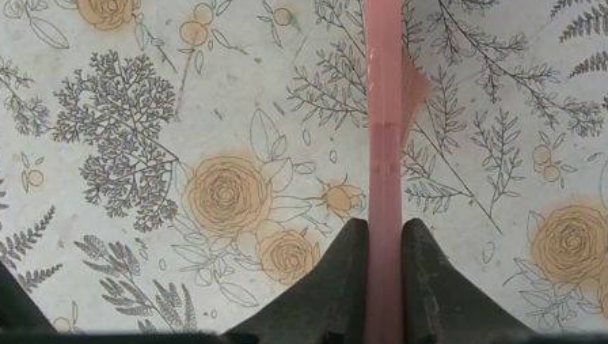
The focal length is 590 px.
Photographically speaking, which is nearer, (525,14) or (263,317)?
(263,317)

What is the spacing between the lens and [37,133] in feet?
0.96

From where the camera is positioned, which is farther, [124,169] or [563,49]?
[124,169]

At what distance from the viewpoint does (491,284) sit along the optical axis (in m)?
0.28

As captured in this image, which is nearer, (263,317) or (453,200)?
(263,317)

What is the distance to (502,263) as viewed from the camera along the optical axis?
0.924 ft

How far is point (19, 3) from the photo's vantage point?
0.941ft

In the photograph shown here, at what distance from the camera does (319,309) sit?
3.52 inches

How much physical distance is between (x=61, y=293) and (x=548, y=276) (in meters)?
0.24

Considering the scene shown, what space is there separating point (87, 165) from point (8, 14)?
77 millimetres

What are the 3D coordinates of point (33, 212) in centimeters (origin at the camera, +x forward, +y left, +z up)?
(29.9, 12.7, -1.9)

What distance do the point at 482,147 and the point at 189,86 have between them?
142mm

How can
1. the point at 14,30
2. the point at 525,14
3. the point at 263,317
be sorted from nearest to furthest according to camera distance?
the point at 263,317
the point at 525,14
the point at 14,30

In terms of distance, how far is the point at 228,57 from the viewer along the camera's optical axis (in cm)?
28.1

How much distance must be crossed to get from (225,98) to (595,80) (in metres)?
0.18

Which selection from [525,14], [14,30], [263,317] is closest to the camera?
[263,317]

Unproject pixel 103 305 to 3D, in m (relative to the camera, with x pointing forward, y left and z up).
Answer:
(0.302, 0.096, -0.064)

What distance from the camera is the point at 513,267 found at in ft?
0.92

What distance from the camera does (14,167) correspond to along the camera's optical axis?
0.30 m

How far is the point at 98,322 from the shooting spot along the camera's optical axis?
0.30 m

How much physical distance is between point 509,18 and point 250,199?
0.15 m

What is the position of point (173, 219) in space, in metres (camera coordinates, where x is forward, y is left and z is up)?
(0.294, 0.061, -0.023)

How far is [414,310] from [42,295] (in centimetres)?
25.5
